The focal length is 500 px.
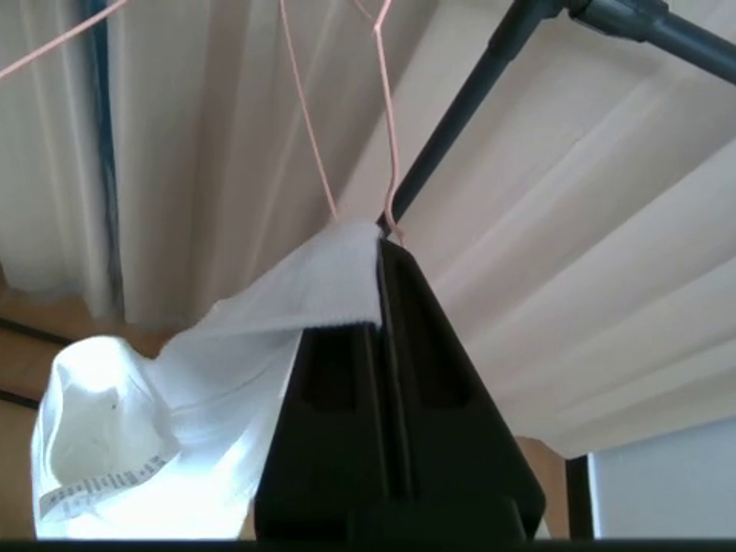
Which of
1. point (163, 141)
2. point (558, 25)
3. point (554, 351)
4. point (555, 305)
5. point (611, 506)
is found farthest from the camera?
point (611, 506)

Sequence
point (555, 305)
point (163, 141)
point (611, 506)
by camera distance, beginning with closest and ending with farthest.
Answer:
1. point (163, 141)
2. point (555, 305)
3. point (611, 506)

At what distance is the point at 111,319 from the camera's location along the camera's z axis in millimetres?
1250

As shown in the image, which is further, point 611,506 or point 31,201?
point 611,506

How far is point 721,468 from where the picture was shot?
113.3 cm

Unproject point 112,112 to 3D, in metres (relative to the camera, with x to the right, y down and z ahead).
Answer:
(-0.362, -0.232, 0.679)

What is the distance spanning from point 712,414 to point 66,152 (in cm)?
140.0

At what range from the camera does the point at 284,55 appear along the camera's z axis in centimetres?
61.2

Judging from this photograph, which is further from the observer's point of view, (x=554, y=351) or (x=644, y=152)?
(x=554, y=351)

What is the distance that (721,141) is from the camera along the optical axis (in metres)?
0.594

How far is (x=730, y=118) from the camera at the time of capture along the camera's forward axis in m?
0.577

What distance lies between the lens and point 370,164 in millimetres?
705

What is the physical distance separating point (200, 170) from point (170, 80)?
0.190m

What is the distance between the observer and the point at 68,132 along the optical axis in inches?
28.59

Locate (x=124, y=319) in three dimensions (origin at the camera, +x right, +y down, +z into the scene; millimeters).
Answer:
(-636, 115, 1258)

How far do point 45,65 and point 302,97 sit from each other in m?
0.368

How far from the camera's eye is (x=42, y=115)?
0.782 metres

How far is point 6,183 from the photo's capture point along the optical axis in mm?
875

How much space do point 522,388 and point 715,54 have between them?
103.9 centimetres

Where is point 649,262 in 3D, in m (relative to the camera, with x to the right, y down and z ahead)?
(0.433, -0.020, 0.797)

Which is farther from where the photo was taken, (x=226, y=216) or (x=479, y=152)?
(x=226, y=216)

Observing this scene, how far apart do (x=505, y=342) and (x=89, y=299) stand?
965mm

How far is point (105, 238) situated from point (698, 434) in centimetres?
139.3
